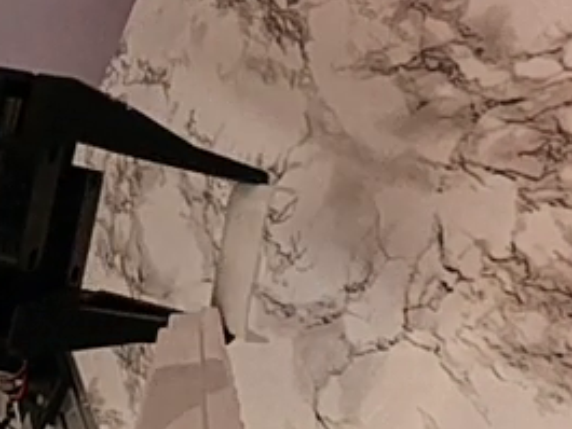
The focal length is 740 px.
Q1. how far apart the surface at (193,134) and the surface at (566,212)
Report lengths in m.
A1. 0.315 m.

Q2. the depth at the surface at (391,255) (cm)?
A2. 31.3 cm.

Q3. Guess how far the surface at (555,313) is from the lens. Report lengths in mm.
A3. 238 mm.

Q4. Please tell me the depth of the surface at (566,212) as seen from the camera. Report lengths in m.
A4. 0.245 m.

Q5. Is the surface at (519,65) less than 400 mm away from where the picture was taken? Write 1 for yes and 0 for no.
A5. 1

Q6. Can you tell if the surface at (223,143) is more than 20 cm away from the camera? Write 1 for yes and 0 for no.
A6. 1

